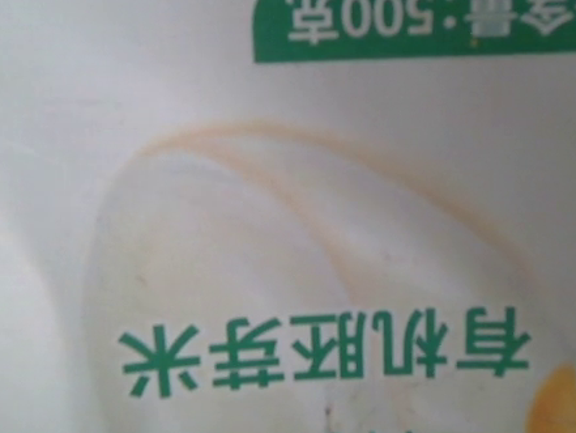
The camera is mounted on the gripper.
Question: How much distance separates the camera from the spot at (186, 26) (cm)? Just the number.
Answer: 12.2

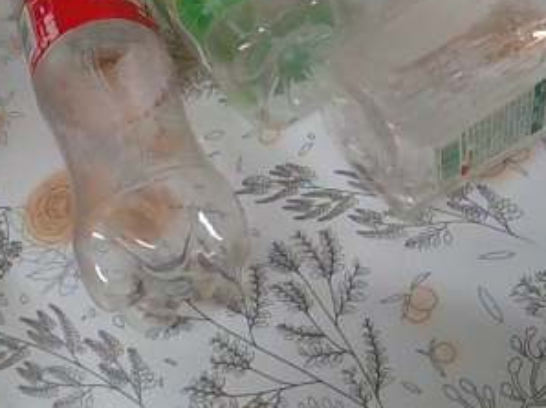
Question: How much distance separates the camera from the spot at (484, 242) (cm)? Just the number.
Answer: 26.2

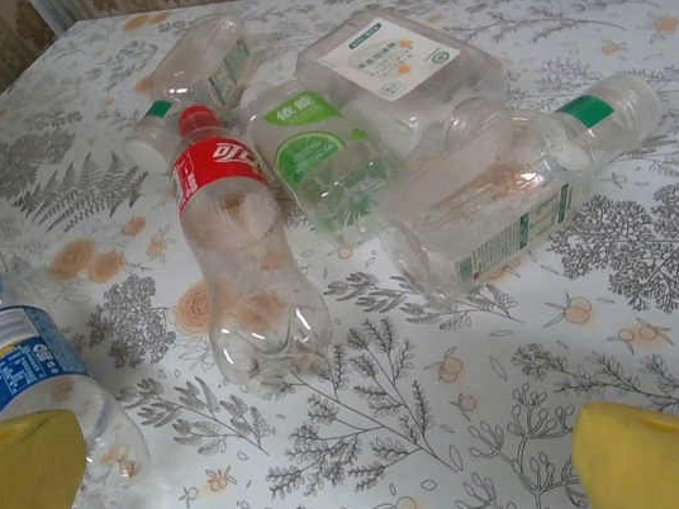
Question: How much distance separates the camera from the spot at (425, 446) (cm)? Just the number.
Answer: 23.2

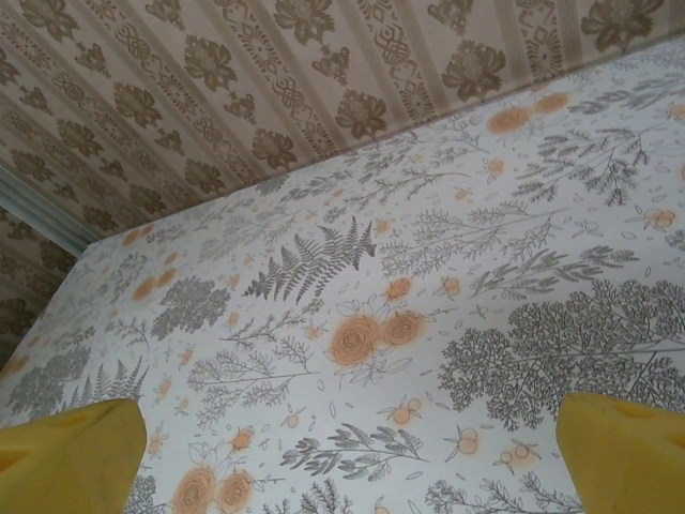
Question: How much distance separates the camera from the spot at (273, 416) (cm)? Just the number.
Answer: 33.2

